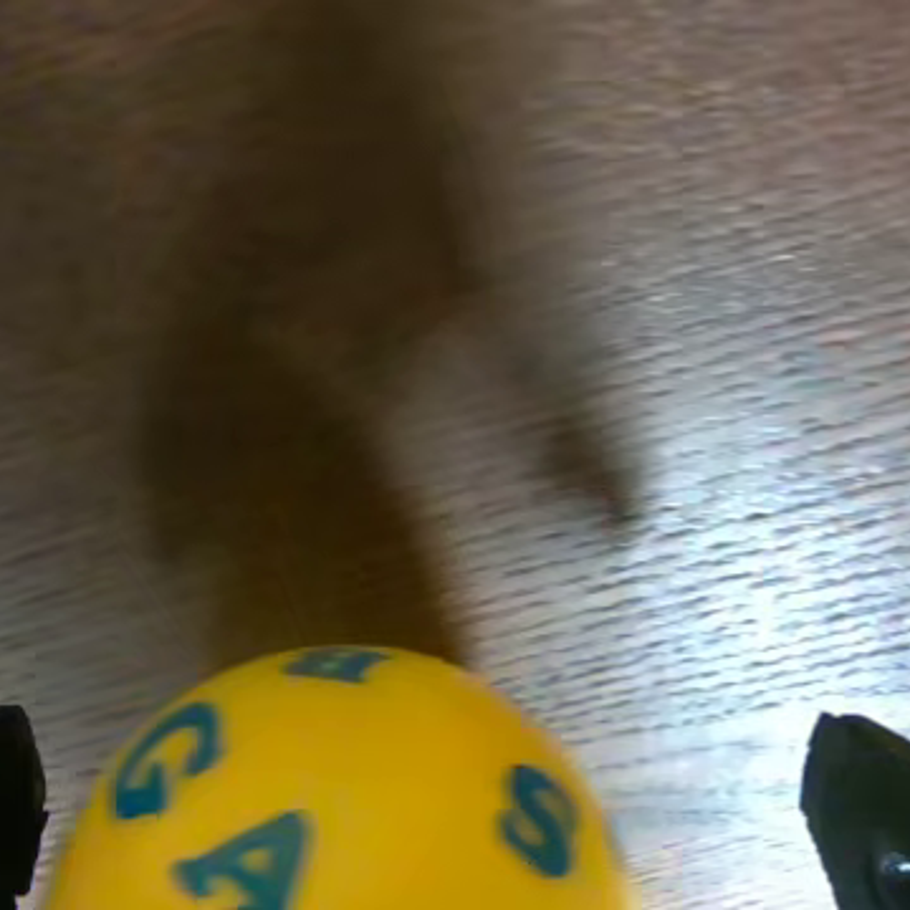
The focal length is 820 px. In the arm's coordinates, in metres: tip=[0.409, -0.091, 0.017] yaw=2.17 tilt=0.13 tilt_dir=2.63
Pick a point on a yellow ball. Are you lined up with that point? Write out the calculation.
Yellow ball: pixel (342, 782)
Spot straight below the gripper: (412, 629)
Offset right in the picture ≈ -0.010 m
Offset up in the picture ≈ 0.013 m, ignoring height (the point only appears below the landing spot because of the viewpoint)
Picture right, in the arm's axes = (cos(yaw), sin(yaw)) = (cos(2.17), sin(2.17)) = (-0.564, 0.826)
Picture up, in the arm's axes = (-sin(yaw), cos(yaw)) = (-0.826, -0.564)
Move = offset right * picture right + offset up * picture up = -0.010 * (-0.564, 0.826) + 0.013 * (-0.826, -0.564) = (-0.005, -0.016) m
Target = tip + move = (0.409, -0.091) + (-0.005, -0.016) = (0.404, -0.107) m
Length of the move = sqrt((-0.005)^2 + (-0.016)^2) = 0.017 m
Lined up (within 0.02 m)? 0.017 < 0.02, so yes
